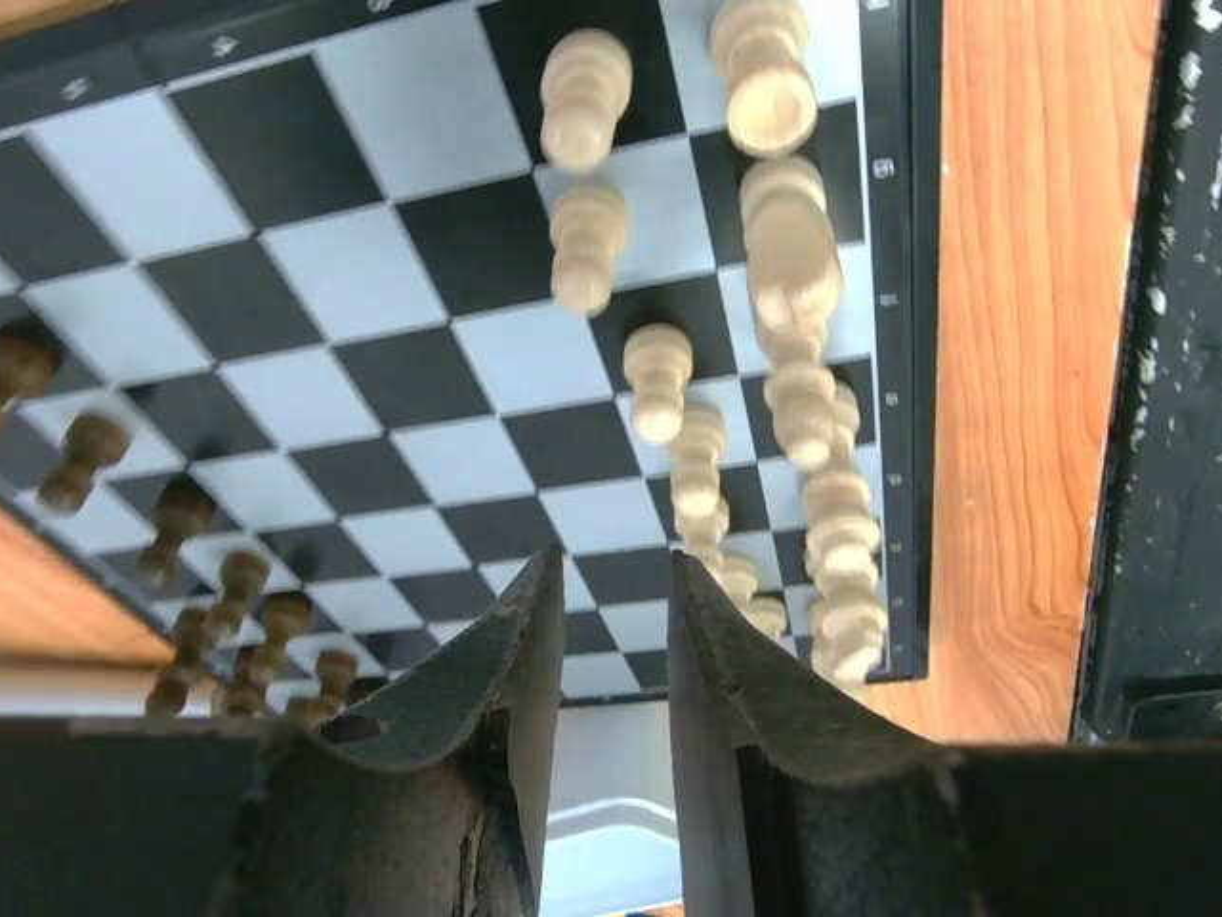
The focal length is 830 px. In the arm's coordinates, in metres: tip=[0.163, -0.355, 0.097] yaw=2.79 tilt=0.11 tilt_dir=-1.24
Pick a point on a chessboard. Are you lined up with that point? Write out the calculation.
Chessboard: pixel (218, 195)
Going straight down, the gripper lands at: (634, 368)
Offset right in the picture ≈ -0.089 m
Offset up in the picture ≈ 0.033 m
Picture right, in the arm's axes = (cos(yaw), sin(yaw)) = (cos(2.79), sin(2.79)) = (-0.939, 0.344)
Picture up, in the arm's axes = (-sin(yaw), cos(yaw)) = (-0.344, -0.939)
Move = offset right * picture right + offset up * picture up = -0.089 * (-0.939, 0.344) + 0.033 * (-0.344, -0.939) = (0.072, -0.062) m
Target = tip + move = (0.163, -0.355) + (0.072, -0.062) = (0.235, -0.417) m
Distance to move = sqrt(0.072^2 + (-0.062)^2) = 0.095 m
Lined up (within 0.02 m)? 0.095 >= 0.02, so no
